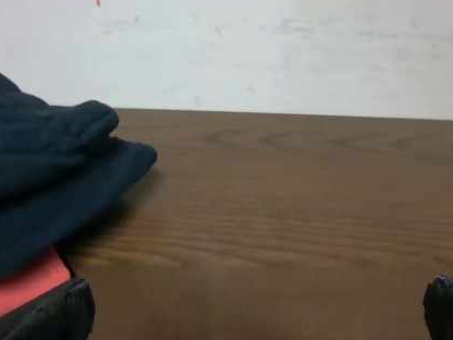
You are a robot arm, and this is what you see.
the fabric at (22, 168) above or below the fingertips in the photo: Above.
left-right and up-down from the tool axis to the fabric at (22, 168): 17.1 cm to the left, 3.7 cm down.
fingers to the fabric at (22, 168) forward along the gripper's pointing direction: 15.5 cm.
